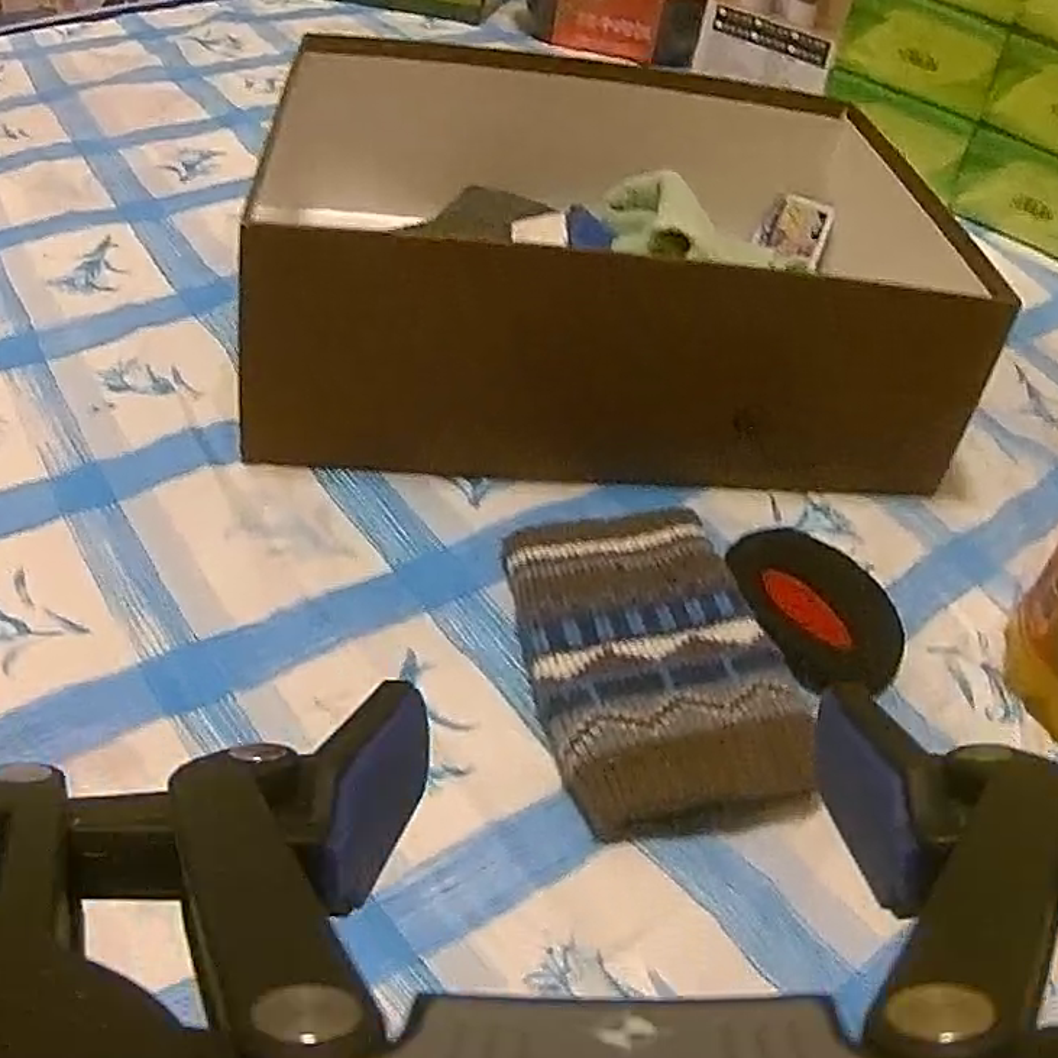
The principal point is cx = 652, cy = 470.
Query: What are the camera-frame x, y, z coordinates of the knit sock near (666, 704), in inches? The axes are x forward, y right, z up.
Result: (14.6, 0.5, -3.6)
